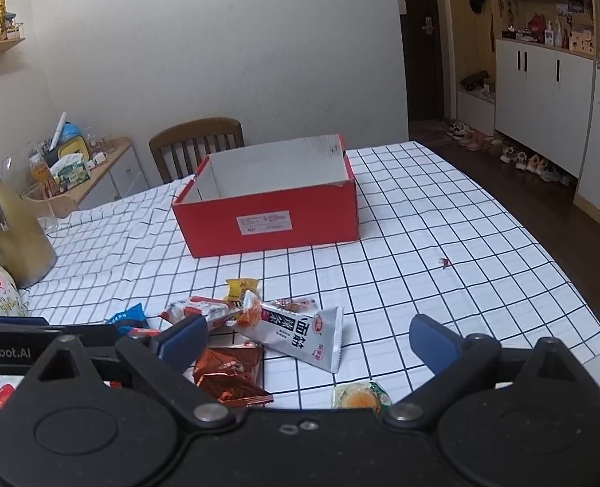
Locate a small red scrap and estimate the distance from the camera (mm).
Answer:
(445,262), 429 mm

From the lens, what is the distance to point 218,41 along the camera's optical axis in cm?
113.1

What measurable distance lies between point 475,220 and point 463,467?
0.532 m

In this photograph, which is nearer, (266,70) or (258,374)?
(258,374)

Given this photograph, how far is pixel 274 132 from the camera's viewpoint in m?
1.397

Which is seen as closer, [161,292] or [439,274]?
[439,274]

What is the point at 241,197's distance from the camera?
45.7 cm

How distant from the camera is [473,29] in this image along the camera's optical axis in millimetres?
2309

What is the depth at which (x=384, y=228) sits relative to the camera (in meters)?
0.517

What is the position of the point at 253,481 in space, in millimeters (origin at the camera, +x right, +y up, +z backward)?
(-7, -36, -40)

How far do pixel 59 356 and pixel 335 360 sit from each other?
0.973ft

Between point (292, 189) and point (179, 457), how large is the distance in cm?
41.8

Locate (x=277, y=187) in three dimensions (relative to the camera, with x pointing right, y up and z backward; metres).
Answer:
(-0.046, 0.116, -0.675)

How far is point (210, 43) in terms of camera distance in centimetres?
112.8

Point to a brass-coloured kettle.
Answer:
[15,240]

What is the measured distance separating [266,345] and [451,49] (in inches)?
126.46

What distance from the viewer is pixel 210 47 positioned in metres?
1.138

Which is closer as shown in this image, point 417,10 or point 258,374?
point 258,374

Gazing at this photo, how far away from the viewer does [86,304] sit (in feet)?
1.593
